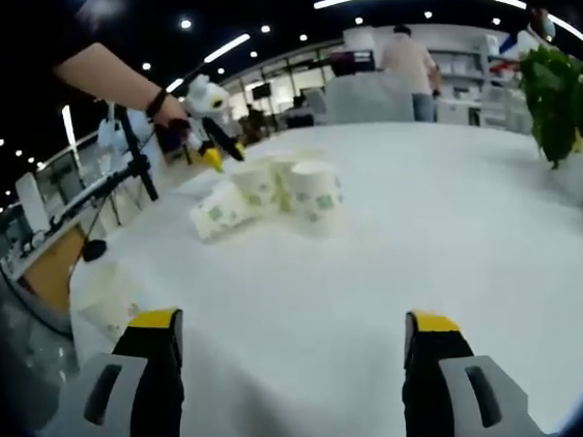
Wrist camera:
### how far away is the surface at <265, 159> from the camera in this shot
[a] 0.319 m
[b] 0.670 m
a

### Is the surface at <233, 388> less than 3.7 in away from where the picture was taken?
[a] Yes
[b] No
b

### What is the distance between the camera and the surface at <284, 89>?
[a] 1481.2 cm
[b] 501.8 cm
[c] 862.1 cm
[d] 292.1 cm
b

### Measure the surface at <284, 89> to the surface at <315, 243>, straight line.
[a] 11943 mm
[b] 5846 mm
b

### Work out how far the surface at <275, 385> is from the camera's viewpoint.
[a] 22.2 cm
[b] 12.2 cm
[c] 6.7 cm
b

